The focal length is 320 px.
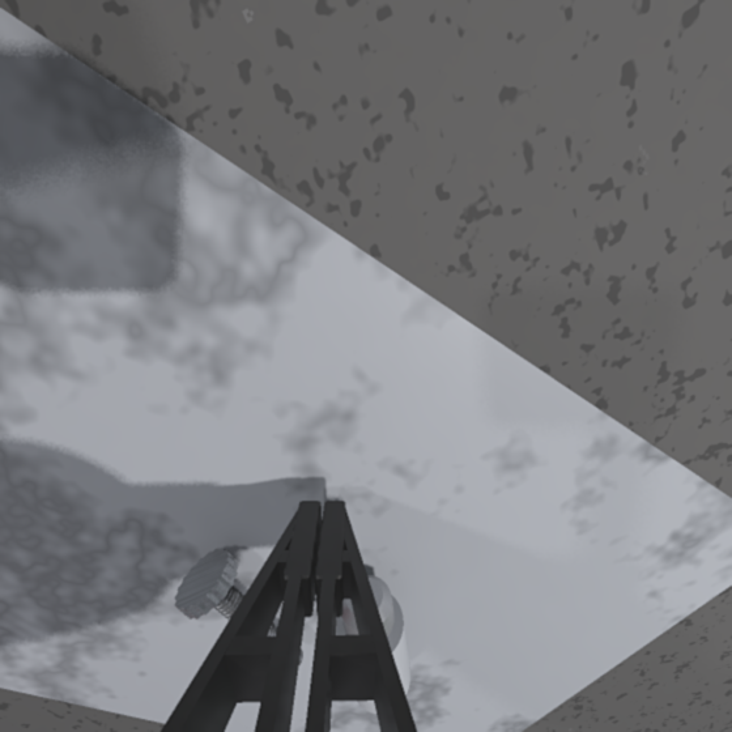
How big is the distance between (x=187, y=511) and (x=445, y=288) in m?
0.107

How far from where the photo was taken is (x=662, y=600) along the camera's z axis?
13.7cm

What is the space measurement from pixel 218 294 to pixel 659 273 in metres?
0.116

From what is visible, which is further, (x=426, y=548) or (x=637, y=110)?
(x=426, y=548)

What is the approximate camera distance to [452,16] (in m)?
0.064

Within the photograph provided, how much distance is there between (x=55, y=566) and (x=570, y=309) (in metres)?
0.187

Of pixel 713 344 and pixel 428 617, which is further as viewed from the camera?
pixel 428 617

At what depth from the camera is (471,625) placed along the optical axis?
0.137m

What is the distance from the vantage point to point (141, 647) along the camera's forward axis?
13.1 cm

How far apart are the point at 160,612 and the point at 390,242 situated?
158 millimetres

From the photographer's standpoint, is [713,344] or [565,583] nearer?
[713,344]

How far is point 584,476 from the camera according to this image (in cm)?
10.9

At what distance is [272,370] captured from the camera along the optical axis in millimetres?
89

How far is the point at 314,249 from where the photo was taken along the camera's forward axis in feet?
0.257

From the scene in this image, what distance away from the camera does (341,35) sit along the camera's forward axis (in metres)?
0.064

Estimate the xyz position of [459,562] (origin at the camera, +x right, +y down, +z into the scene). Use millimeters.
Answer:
(35, 75, 122)

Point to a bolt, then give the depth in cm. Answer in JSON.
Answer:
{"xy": [212, 588], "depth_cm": 9.7}

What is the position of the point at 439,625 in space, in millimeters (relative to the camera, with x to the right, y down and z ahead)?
(31, 109, 135)
